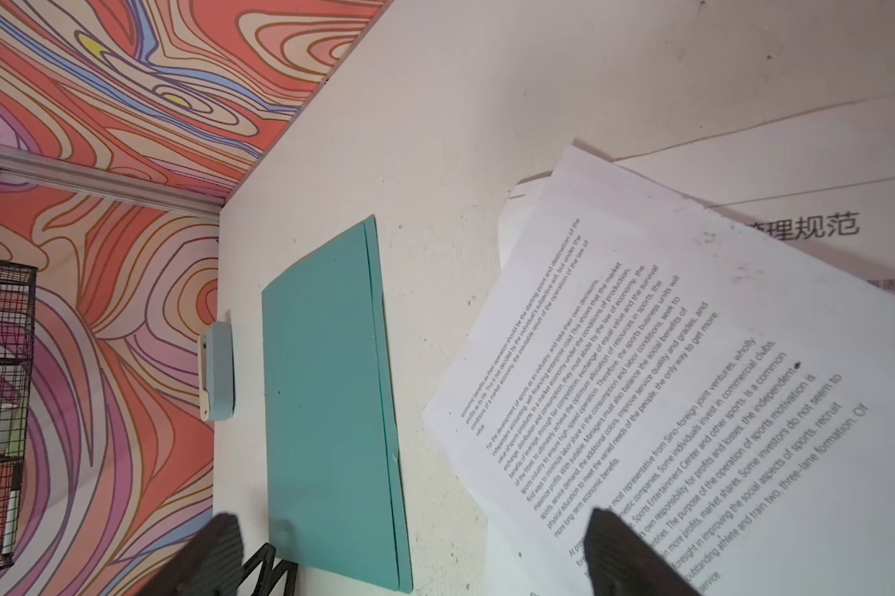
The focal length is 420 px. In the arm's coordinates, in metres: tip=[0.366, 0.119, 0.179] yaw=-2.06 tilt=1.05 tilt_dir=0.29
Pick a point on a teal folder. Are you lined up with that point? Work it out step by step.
Teal folder: at (337, 506)
Where the gripper would land if lowered straight down: (669, 456)
Gap right in the picture ≈ -0.306 m
Gap up in the picture ≈ -0.078 m
Picture right, in the arm's axes = (cos(yaw), sin(yaw)) = (cos(-2.06), sin(-2.06)) = (-0.470, -0.883)
Picture up, in the arm's axes = (-sin(yaw), cos(yaw)) = (0.883, -0.470)
Move = gap right × picture right + gap up × picture up = -0.306 × (-0.470, -0.883) + (-0.078) × (0.883, -0.470) = (0.075, 0.307) m
New position = tip + move = (0.366, 0.119) + (0.075, 0.307) = (0.441, 0.426) m
Distance to move = √(0.075² + 0.307²) = 0.316 m
Lined up (within 0.02 m)? 0.316 ≥ 0.02, so no
